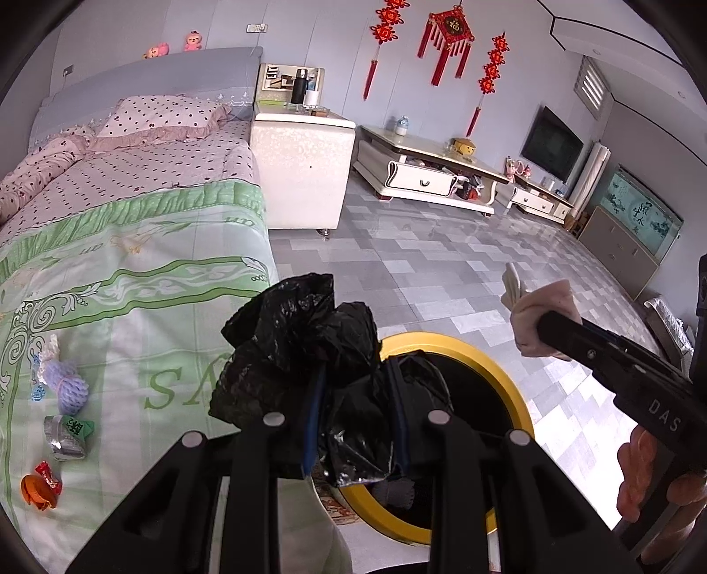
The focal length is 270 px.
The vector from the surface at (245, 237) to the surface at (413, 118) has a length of 2.39 m.
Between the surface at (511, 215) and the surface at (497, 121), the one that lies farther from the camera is the surface at (511, 215).
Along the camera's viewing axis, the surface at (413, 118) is 2.08 m out.
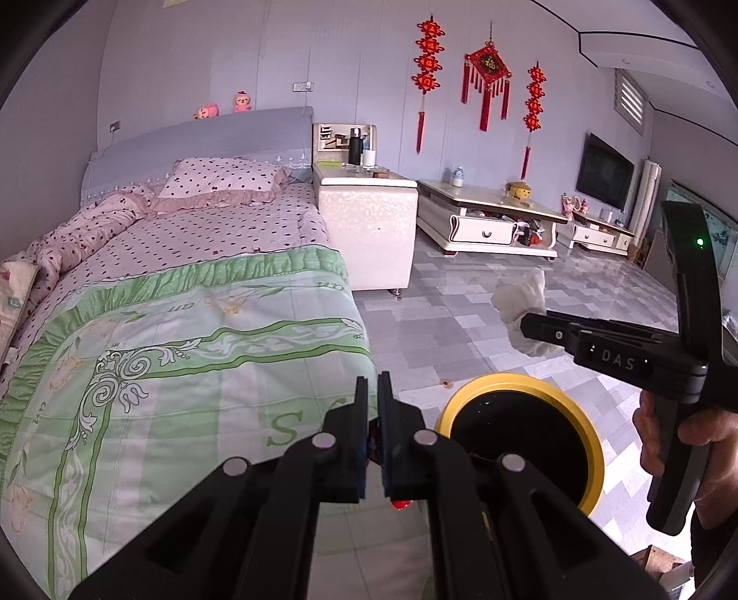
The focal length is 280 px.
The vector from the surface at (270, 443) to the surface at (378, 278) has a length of 1.18 m.
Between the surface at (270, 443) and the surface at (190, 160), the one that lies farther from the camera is the surface at (190, 160).
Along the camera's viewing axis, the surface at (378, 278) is 1.43 m out.
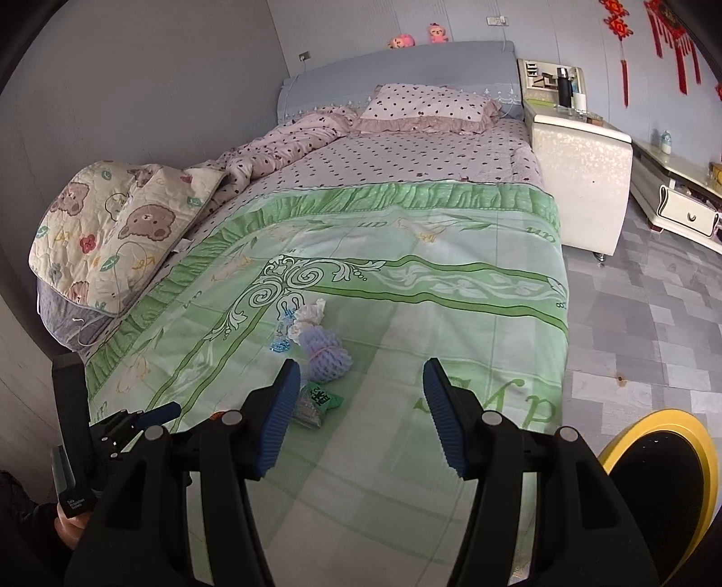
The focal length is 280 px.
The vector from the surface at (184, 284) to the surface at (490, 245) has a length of 0.72 m.
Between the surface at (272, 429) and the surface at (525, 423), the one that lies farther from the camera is the surface at (525, 423).
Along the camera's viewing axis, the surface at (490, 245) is 0.44 m out.
